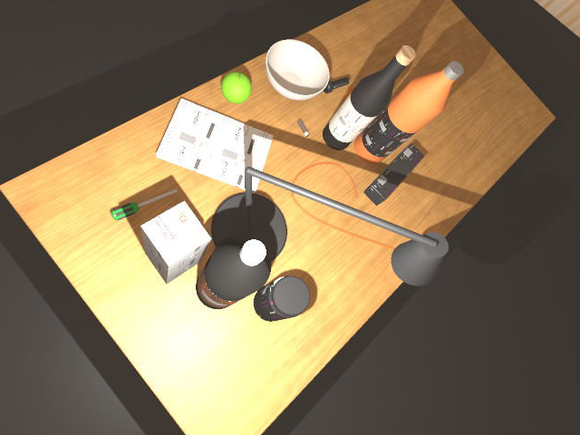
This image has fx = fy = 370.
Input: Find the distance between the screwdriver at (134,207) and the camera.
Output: roughly 0.709 meters
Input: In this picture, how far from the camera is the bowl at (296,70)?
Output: roughly 0.962 meters
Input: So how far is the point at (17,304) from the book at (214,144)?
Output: roughly 0.909 meters
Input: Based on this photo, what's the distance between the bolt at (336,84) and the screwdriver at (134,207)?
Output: roughly 0.592 meters
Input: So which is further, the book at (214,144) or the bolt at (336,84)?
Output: the bolt
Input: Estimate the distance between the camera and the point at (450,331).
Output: roughly 1.658 meters
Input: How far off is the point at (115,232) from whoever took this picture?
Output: roughly 0.704 meters
